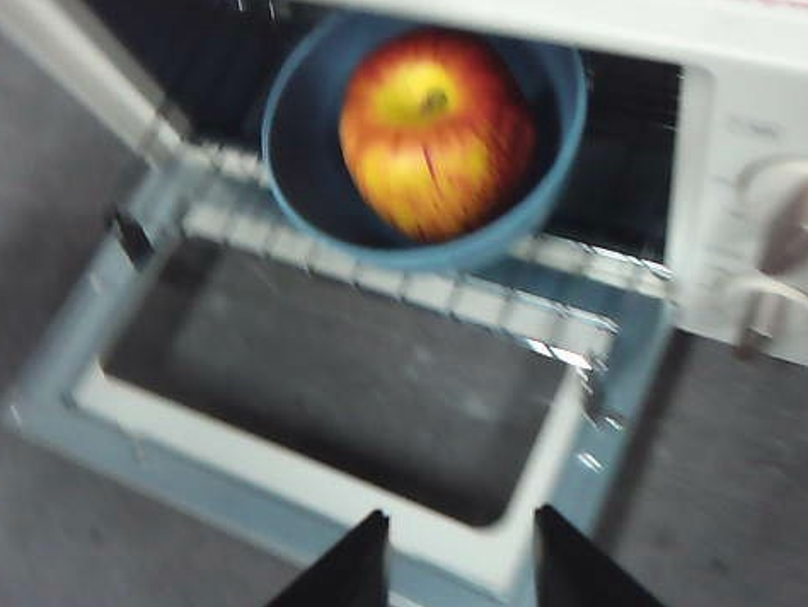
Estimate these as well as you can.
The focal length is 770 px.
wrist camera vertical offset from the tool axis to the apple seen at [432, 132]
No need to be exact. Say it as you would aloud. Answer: Two inches up.
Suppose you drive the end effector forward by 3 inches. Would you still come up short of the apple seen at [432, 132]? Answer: Yes.
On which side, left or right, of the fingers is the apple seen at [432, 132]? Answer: Left.
